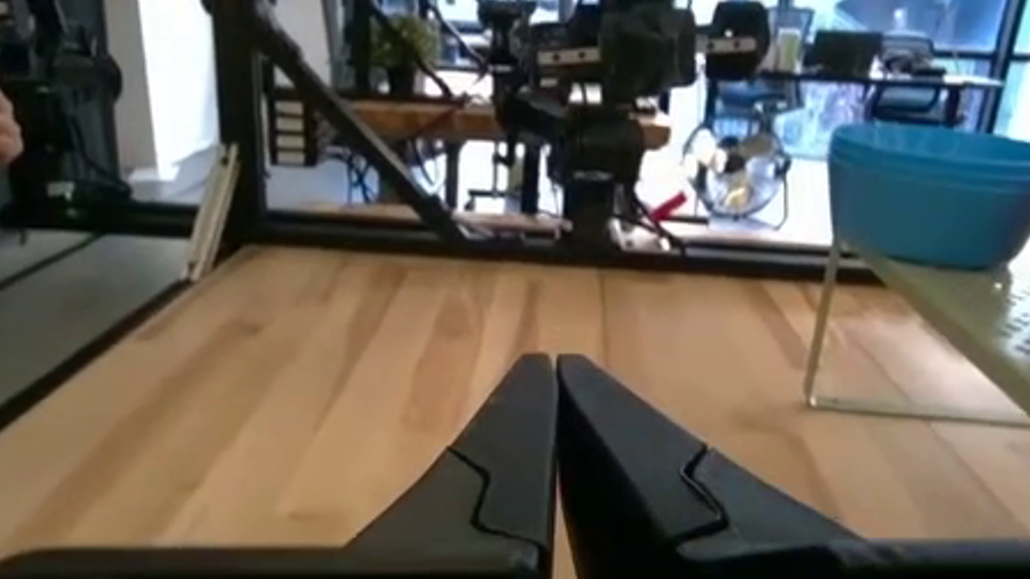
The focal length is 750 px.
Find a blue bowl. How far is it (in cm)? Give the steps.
Location: (946, 224)
Endpoints: (931, 265), (941, 179)
Size in the image = √((941 - 931)² + (265 - 179)²) = 87 px
Physical size ≈ 4.6 cm
Depth = focal length · physical size / size in the image = 750 · 4.6 / 87 = 39.7 cm
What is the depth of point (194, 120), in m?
4.319
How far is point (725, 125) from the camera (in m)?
3.998
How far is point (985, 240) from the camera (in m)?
0.379
